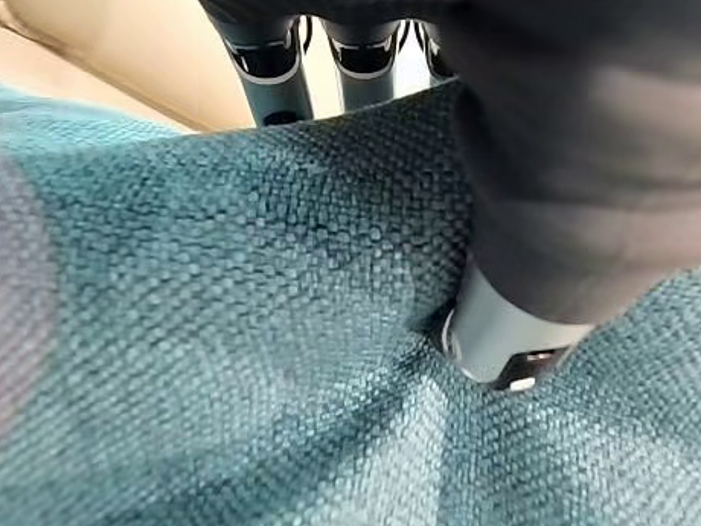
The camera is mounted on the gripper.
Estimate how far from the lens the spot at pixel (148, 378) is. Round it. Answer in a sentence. The depth of the spot at pixel (148, 378) is 9 cm.
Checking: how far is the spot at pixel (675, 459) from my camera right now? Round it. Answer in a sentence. The z-distance from the camera to the spot at pixel (675, 459) is 9 cm.
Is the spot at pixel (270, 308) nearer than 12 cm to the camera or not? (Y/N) Y
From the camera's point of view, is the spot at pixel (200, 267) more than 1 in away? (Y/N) Y
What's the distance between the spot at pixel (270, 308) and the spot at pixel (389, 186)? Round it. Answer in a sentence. Measured in 3D, the distance from the spot at pixel (270, 308) to the spot at pixel (389, 186) is 3 cm.
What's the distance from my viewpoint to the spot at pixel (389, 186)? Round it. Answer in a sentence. The range from the camera to the spot at pixel (389, 186) is 8 cm.
